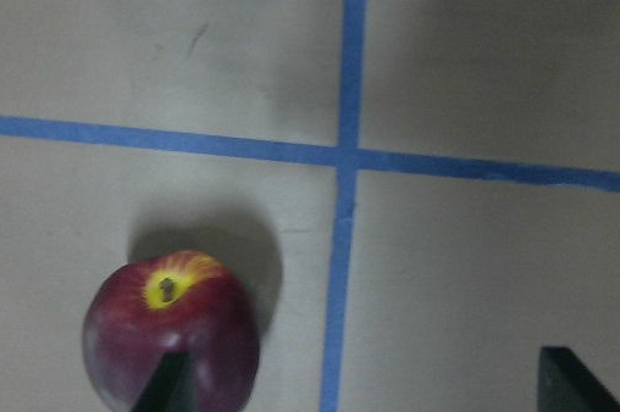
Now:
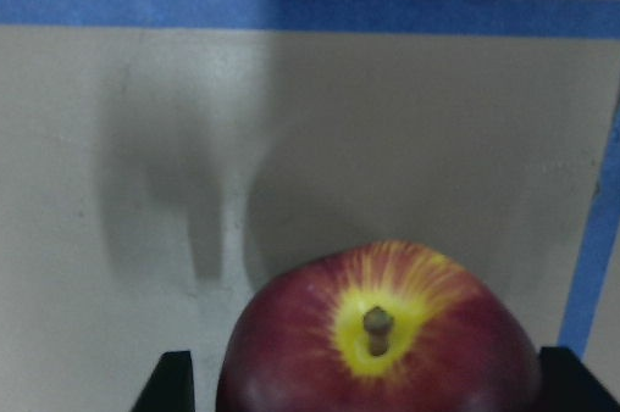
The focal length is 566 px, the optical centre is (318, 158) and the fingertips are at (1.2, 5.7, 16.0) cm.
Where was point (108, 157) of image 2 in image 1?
[64, 205]
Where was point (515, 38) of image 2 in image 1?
[275, 161]
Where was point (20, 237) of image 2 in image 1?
[17, 243]
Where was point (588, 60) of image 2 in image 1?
[316, 175]
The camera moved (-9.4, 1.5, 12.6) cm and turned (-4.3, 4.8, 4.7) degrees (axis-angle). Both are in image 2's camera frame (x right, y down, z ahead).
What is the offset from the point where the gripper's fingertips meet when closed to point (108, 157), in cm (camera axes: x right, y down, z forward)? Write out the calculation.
Same point in image 1: (64, 205)
Lens distortion: small
Without the rotation = (64, 205) rotated by (4.3, -4.8, -4.7) degrees = (9, 187)
Disparity in x = 9 - 108 = -99 px
Pixels from centre = 9 - 318 = -309 px
Depth = (focal length * move right - pixels from centre * move ahead) / disparity = (566 * (-9.4) - (-309) * 12.6) / (-99) = (-5320.4 - (-3893.4)) / (-99) = -1427 / (-99) = 14.4 cm
Right of the camera = (x - centre x) * depth / focal length = (108 - 318) * 14.4 / 566 = -5.3 cm
Down from the camera = (y - centre y) * depth / focal length = (157 - 158) * 14.4 / 566 = 0.0 cm
Offset = (right, down, depth) - fingertips = (-5.3, 0.0, 14.4) - (1.2, 5.7, 16.0) = (-6.5, -5.7, -1.6) cm
Would closing now pinch that exact spot? no
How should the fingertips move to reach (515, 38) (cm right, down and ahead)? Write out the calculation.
Same point in image 1: (275, 161)
Lens distortion: small
Without the rotation = (275, 161) rotated by (4.3, -4.8, -4.7) degrees = (225, 124)
Disparity in x = 225 - 515 = -290 px
Pixels from centre = 225 - 318 = -93 px
Depth = (focal length * move right - pixels from centre * move ahead) / disparity = (566 * (-9.4) - (-93) * 12.6) / (-290) = (-5320.4 - (-1171.8)) / (-290) = -4148.6 / (-290) = 14.3 cm
Right of the camera = (x - centre x) * depth / focal length = (515 - 318) * 14.3 / 566 = 5.0 cm
Down from the camera = (y - centre y) * depth / focal length = (38 - 158) * 14.3 / 566 = -3.0 cm
Offset = (right, down, depth) - fingertips = (5.0, -3.0, 14.3) - (1.2, 5.7, 16.0) = (3.8, -8.7, -1.7) cm
Would closing now pinch that exact spot? no
